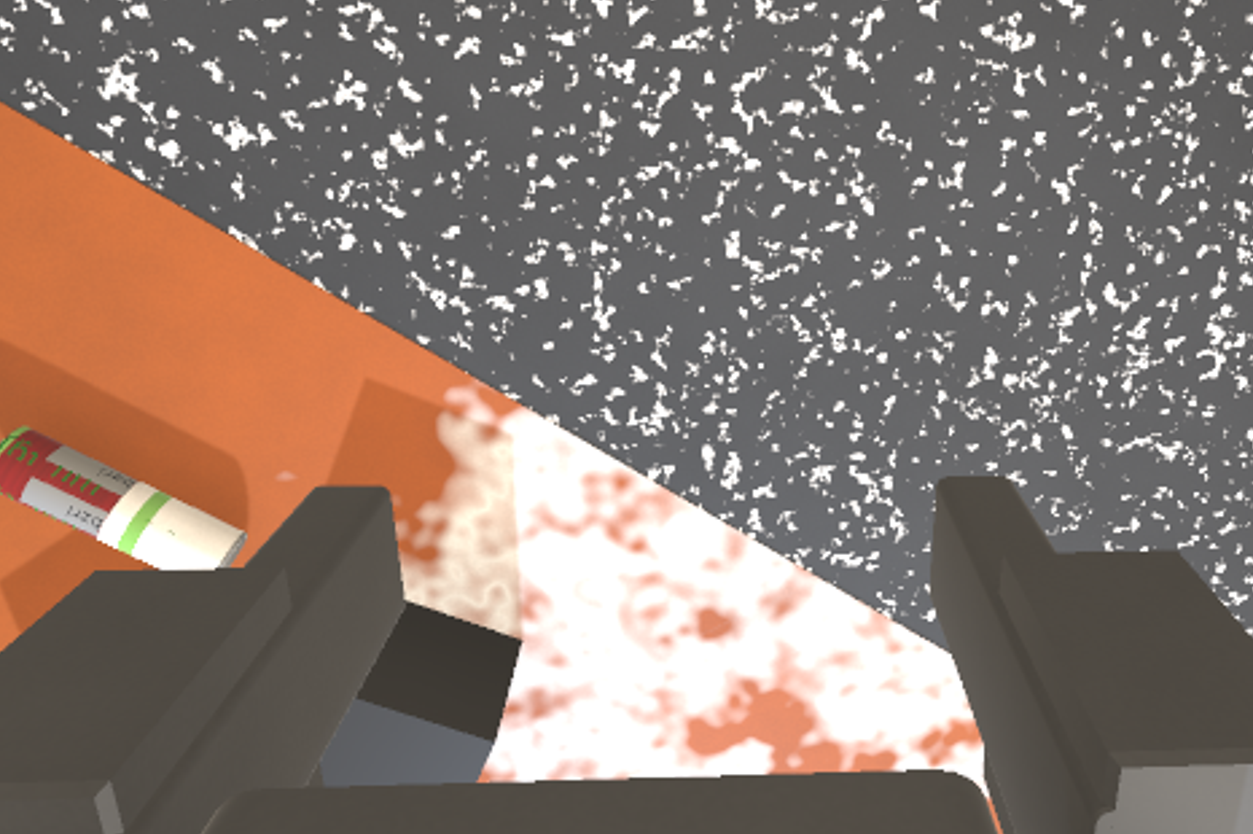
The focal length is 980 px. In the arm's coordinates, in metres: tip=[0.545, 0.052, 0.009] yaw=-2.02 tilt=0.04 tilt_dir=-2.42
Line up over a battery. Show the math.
Battery: at (108, 504)
Spot straight below the gripper: (675, 396)
Offset right in the image ≈ -0.120 m
Offset up in the image ≈ -0.017 m
Image right, in the arm's axes = (cos(yaw), sin(yaw)) = (cos(-2.02), sin(-2.02)) = (-0.434, -0.901)
Image up, in the arm's axes = (-sin(yaw), cos(yaw)) = (0.901, -0.434)
Move = offset right × image right + offset up × image up = -0.120 × (-0.434, -0.901) + (-0.017) × (0.901, -0.434) = (0.037, 0.115) m
New position = tip + move = (0.545, 0.052) + (0.037, 0.115) = (0.582, 0.167) m
Length of the move = √(0.037² + 0.115²) = 0.121 m
Lined up to begin with (within 0.02 m)? 0.121 ≥ 0.02, so no
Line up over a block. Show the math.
Block: at (426, 706)
Spot straight below the gripper: (675, 396)
Offset right in the image ≈ -0.054 m
Offset up in the image ≈ -0.057 m
Image right, in the arm's axes = (cos(yaw), sin(yaw)) = (cos(-2.02), sin(-2.02)) = (-0.434, -0.901)
Image up, in the arm's axes = (-sin(yaw), cos(yaw)) = (0.901, -0.434)
Move = offset right × image right + offset up × image up = -0.054 × (-0.434, -0.901) + (-0.057) × (0.901, -0.434) = (-0.028, 0.073) m
New position = tip + move = (0.545, 0.052) + (-0.028, 0.073) = (0.517, 0.125) m
Length of the move = √((-0.028)² + 0.073²) = 0.078 m
Lined up to begin with (within 0.02 m)? 0.078 ≥ 0.02, so no
